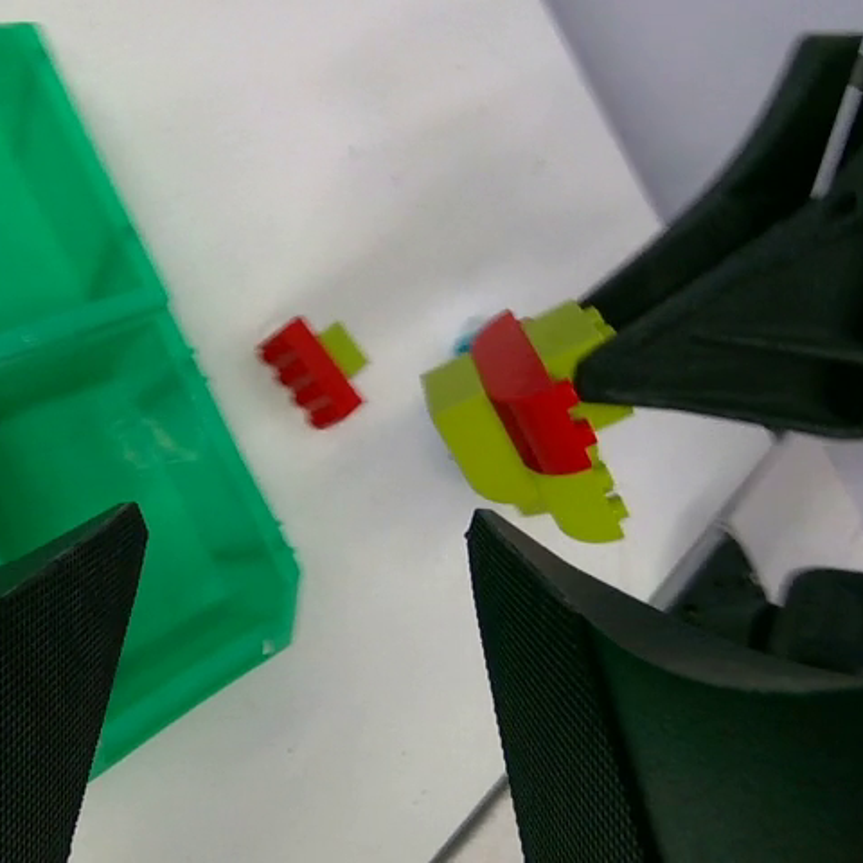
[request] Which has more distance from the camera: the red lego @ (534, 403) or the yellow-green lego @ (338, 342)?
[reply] the yellow-green lego
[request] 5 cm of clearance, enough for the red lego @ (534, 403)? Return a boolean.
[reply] true
